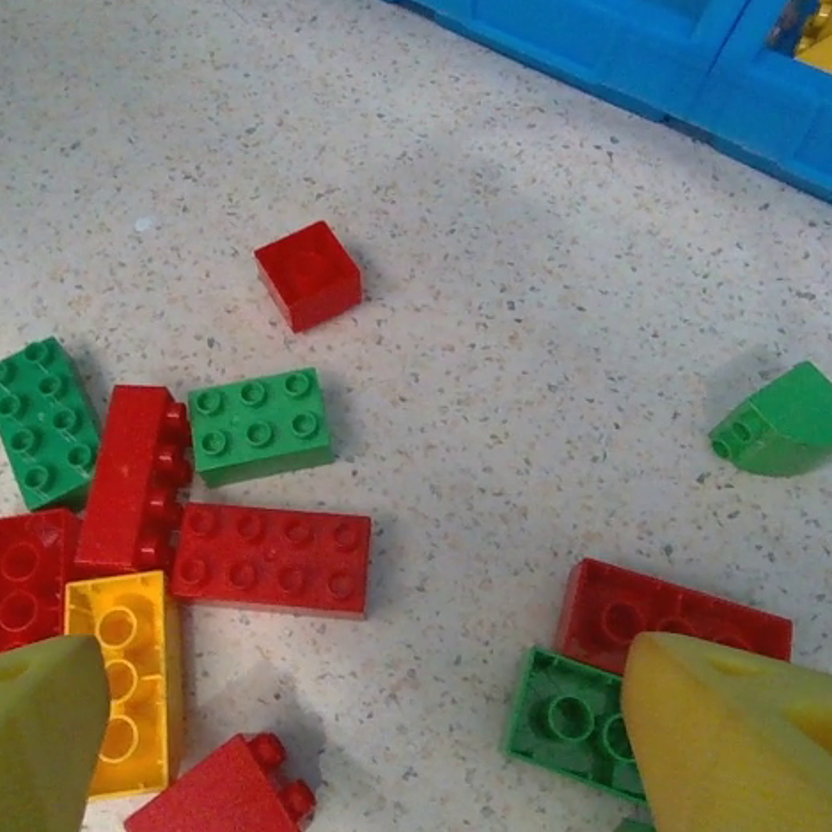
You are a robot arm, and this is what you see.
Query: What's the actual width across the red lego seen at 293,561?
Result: About 3.2 cm across.
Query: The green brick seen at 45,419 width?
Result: About 3.2 cm, judging by the image.
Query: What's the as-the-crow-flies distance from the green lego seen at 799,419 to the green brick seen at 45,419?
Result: Just about 26.0 cm.
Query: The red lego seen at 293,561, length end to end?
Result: Around 6.2 cm, longest side.
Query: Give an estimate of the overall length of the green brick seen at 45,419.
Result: Roughly 6.4 cm at its longest.
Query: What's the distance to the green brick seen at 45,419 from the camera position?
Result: Maybe 25.2 cm.
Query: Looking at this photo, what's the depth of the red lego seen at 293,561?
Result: Maybe 22.6 cm.
